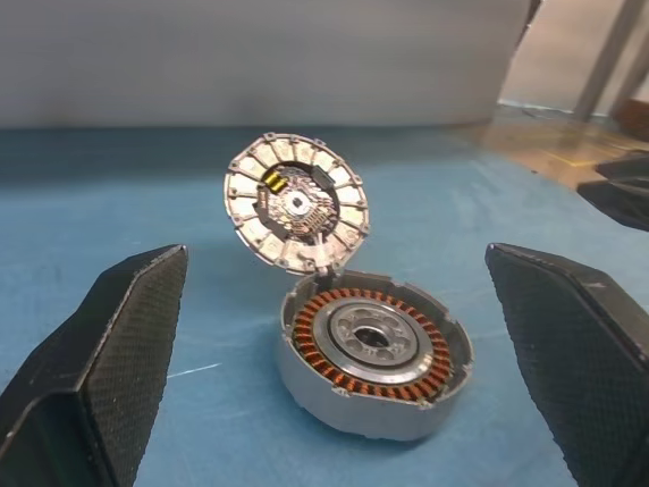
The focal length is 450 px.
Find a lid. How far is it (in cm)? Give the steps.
Pixel: (297, 209)
Endpoints: (244, 151), (349, 256)
Span in pixels = sqrt((349 - 244)**2 + (256 - 151)**2) = 148 px
Physical span ~ 9.0 cm
Distance from the camera = focal length * physical span / span in pixels = 450 * 9.0 / 148 = 27.4 cm
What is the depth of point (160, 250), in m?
0.09
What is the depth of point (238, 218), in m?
0.25
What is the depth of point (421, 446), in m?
0.20
